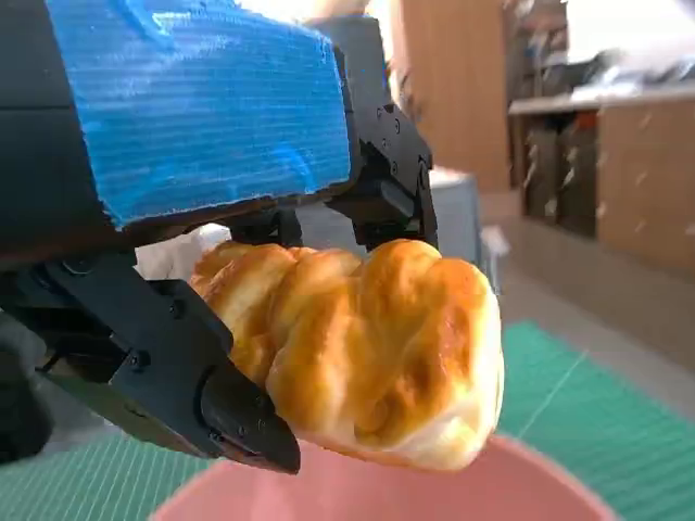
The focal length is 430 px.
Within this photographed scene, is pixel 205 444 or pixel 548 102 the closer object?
pixel 205 444

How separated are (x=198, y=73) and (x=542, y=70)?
3.701 m

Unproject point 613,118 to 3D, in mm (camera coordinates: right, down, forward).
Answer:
(1401, -759, 2216)

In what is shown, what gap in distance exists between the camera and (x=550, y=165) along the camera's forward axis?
114.14 inches

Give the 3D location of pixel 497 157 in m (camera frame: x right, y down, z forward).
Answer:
(1.306, -0.907, 3.660)

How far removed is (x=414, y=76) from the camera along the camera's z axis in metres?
3.710

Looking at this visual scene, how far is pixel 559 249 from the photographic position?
266.7cm

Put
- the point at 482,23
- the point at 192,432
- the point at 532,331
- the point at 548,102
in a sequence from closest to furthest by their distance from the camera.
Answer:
the point at 192,432 < the point at 532,331 < the point at 548,102 < the point at 482,23

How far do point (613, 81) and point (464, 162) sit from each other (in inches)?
54.84

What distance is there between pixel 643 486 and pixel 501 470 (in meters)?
0.142

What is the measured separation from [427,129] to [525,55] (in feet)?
3.113

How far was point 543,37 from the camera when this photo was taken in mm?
3197

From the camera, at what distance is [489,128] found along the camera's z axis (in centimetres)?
360.1

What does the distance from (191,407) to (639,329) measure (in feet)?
6.601

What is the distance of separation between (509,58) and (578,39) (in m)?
0.554

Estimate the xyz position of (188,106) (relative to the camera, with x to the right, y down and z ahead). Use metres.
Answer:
(-0.023, -0.023, 0.061)

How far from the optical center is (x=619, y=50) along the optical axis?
256.3cm

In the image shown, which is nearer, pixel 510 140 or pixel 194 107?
pixel 194 107

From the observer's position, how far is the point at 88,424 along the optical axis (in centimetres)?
145.9

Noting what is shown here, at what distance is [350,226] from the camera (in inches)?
37.14

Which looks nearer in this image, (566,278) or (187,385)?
(187,385)

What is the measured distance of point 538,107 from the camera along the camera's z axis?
2.912 metres

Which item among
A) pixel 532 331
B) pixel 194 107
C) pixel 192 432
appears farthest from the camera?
pixel 532 331
